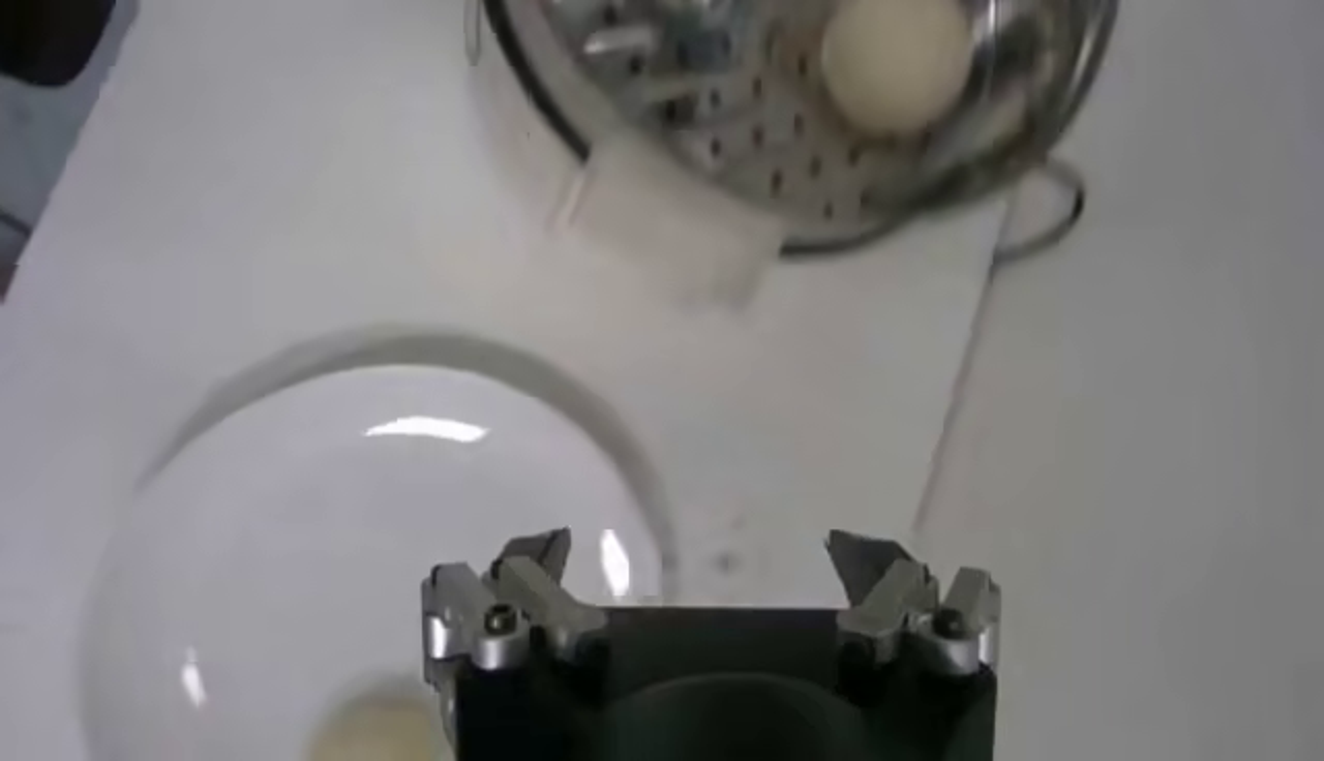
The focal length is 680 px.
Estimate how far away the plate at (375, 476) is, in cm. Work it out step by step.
Real size ≈ 18.3 cm
Edges: (258, 401), (388, 682)
Apparent size = sqrt((388 - 258)^2 + (682 - 401)^2) = 310 px
Depth = focal length * real size / apparent size = 680 * 18.3 / 310 = 40.1 cm
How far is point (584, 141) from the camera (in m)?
0.298
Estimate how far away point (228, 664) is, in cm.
37.6
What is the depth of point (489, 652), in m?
0.140
